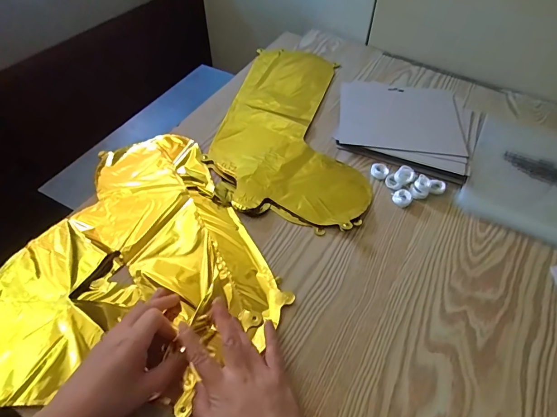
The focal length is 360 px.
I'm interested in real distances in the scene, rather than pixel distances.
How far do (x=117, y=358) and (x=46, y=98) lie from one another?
89.5cm

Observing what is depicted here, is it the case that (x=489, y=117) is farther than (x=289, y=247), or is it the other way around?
(x=489, y=117)

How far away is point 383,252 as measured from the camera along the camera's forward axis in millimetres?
450

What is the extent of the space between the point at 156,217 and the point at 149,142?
6.59 inches

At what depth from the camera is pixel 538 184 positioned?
1.711 ft

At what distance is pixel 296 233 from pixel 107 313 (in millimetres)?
235

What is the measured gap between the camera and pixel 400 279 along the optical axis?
426mm

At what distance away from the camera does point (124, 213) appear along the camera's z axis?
0.47 m

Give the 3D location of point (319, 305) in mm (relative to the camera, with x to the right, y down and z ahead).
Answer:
(46, 109, 402)

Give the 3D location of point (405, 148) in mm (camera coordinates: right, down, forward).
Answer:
(200, -95, 566)

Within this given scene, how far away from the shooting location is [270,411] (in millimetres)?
297

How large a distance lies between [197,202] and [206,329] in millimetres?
178

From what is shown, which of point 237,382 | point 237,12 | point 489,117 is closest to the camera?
point 237,382

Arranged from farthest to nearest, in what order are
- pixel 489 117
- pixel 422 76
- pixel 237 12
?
pixel 237 12 → pixel 422 76 → pixel 489 117

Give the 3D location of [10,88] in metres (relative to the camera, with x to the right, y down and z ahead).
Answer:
(-0.624, -0.280, 0.836)

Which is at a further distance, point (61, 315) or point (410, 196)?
point (410, 196)

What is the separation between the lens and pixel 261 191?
495 mm

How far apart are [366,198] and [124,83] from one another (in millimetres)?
989

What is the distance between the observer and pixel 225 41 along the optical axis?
105.1 centimetres

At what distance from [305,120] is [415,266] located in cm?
31.2

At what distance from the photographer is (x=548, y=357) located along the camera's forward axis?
37.3 cm

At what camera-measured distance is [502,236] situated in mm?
471

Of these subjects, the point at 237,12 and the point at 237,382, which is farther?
the point at 237,12
